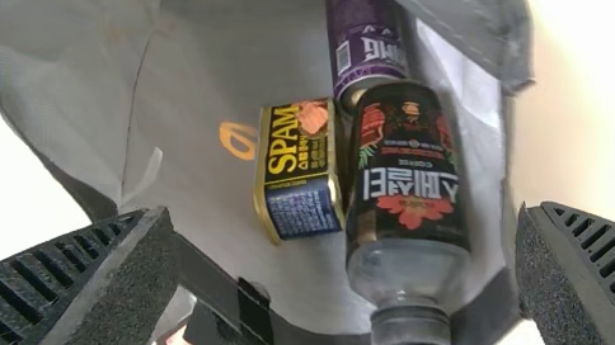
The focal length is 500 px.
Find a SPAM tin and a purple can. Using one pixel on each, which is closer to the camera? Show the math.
SPAM tin: pixel (297, 194), depth ≈ 29.5 cm
Purple can: pixel (369, 57), depth ≈ 33.2 cm
Comparison: 29.5 < 33.2
Answer: SPAM tin
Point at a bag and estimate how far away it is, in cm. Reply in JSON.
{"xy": [170, 61], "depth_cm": 41.1}
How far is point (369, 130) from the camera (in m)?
0.29
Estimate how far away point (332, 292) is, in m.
0.31
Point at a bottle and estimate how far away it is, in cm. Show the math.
Location: (408, 237)
Opposite edges: (347, 221), (464, 221)
Size in pixels = 464 - 347 = 117 px
True size ≈ 6.3 cm
Distance from the camera = focal length × true size / size in pixels = 500 × 6.3 / 117 = 26.9 cm
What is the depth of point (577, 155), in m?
0.34
